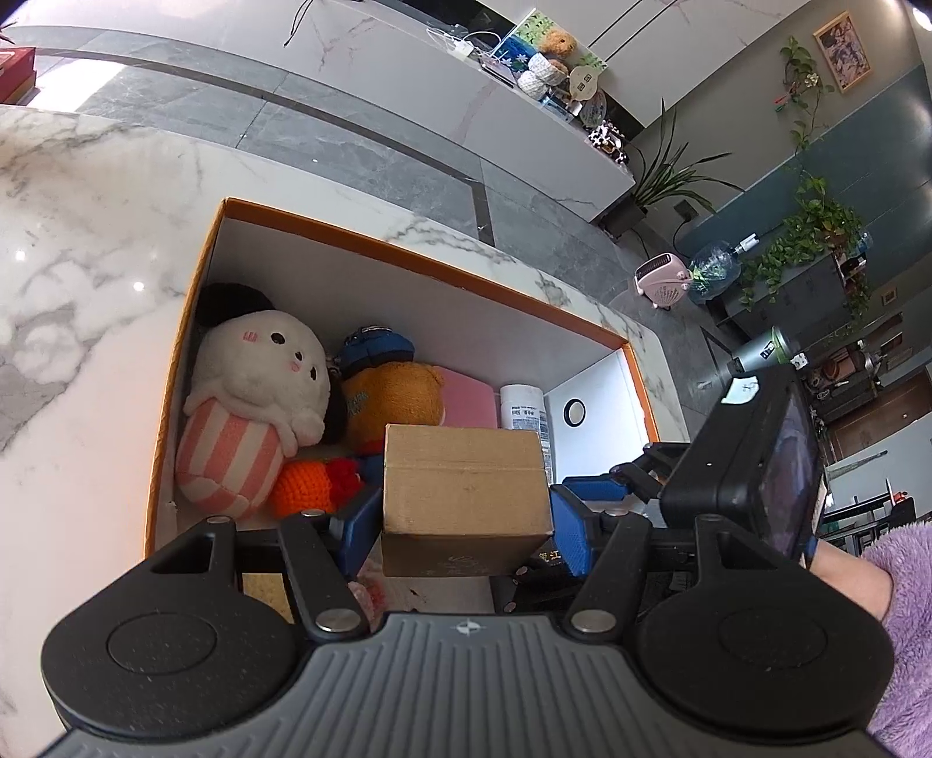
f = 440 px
If a gripper can open just wide enough to grasp the small brown cardboard carton at 467,501, can it open wide enough to grasp the pink heater?
Answer:
no
Suppose a robot drags the pink heater a little to the left. Relative to the image, is that away from the centre or toward the centre?
Answer:
toward the centre
A hand reaching in from which edge of the photo is more likely to knock the orange crochet toy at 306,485, right or left?
Answer:
left
From a fixed spot the same distance from both, which of the small brown cardboard carton at 467,501 or the pink heater would need less zoom to fill the frame?
Answer:
the pink heater
After releasing the orange crochet toy, which way in the camera image should the wrist move to get to the pink heater, left or right?
Answer:
right
